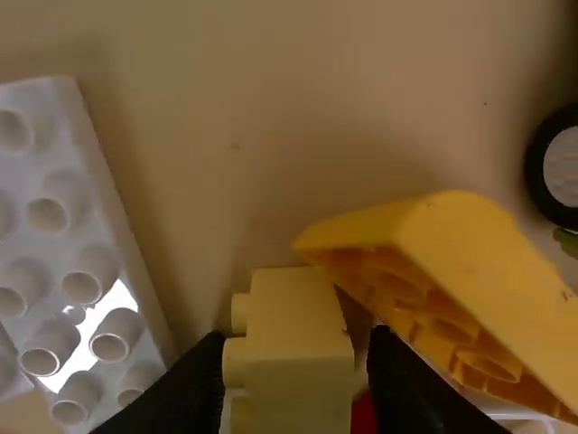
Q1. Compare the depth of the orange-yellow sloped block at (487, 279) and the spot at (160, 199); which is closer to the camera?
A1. The orange-yellow sloped block at (487, 279) is closer to the camera.

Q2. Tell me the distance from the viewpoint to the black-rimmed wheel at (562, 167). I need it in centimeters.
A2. It's about 8.0 centimeters away.

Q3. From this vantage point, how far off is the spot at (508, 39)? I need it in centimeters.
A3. Close to 7.7 centimeters.

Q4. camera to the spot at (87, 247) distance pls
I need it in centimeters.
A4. It's about 7.7 centimeters away.

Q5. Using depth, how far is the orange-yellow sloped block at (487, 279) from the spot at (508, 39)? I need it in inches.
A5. About 2.1 inches.

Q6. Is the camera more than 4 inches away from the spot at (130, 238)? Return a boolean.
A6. False

